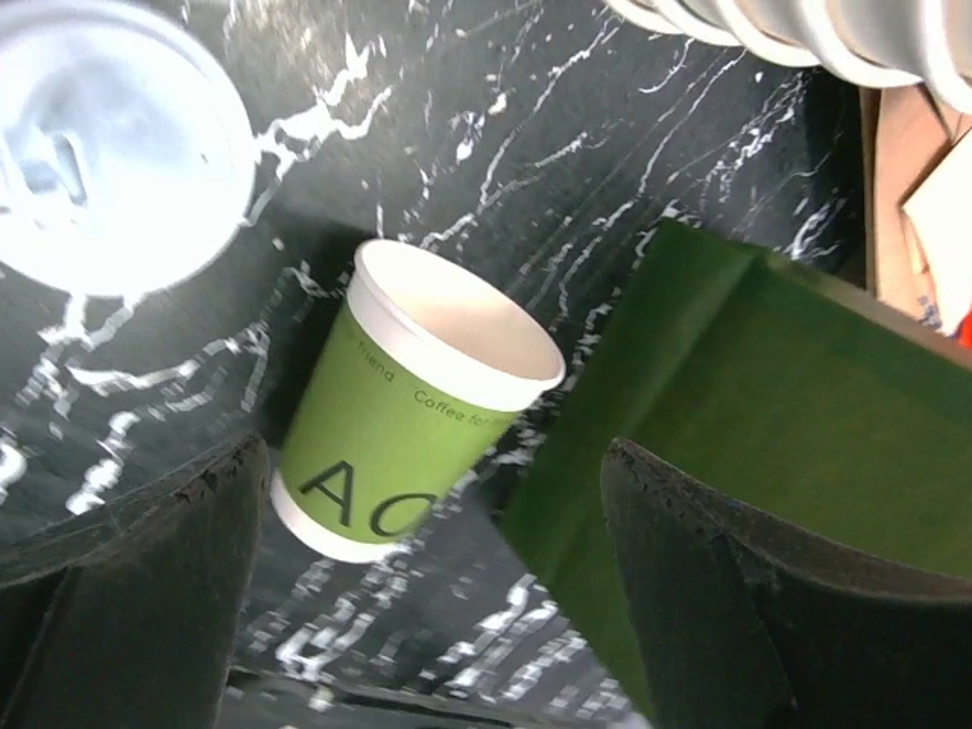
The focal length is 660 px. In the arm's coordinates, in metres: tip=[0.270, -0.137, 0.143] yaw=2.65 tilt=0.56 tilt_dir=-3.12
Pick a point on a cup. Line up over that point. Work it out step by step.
Cup: at (442, 360)
Where the gripper would land: (269, 241)
Error right in the image ~ 0.031 m
Error up in the image ~ -0.017 m
Image right, in the arm's axes = (cos(yaw), sin(yaw)) = (cos(2.65), sin(2.65)) = (-0.882, 0.472)
Image up, in the arm's axes = (-sin(yaw), cos(yaw)) = (-0.472, -0.882)
Move = error right * image right + error up * image up = 0.031 * (-0.882, 0.472) + (-0.017) * (-0.472, -0.882) = (-0.019, 0.030) m
Goal = tip + move = (0.270, -0.137) + (-0.019, 0.030) = (0.251, -0.107) m
Distance to move = sqrt((-0.019)**2 + 0.030**2) = 0.036 m
Lined up before moving (within 0.02 m)? 0.036 >= 0.02, so no
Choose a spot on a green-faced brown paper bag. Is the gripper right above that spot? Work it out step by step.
Green-faced brown paper bag: at (760, 375)
Where the gripper would land: (269, 241)
Error right in the image ~ 0.173 m
Error up in the image ~ -0.060 m
Image right, in the arm's axes = (cos(yaw), sin(yaw)) = (cos(2.65), sin(2.65)) = (-0.882, 0.472)
Image up, in the arm's axes = (-sin(yaw), cos(yaw)) = (-0.472, -0.882)
Move = error right * image right + error up * image up = 0.173 * (-0.882, 0.472) + (-0.060) * (-0.472, -0.882) = (-0.124, 0.135) m
Goal = tip + move = (0.270, -0.137) + (-0.124, 0.135) = (0.146, -0.002) m
Distance to move = sqrt((-0.124)**2 + 0.135**2) = 0.183 m
Lined up (within 0.02 m)? 0.183 >= 0.02, so no
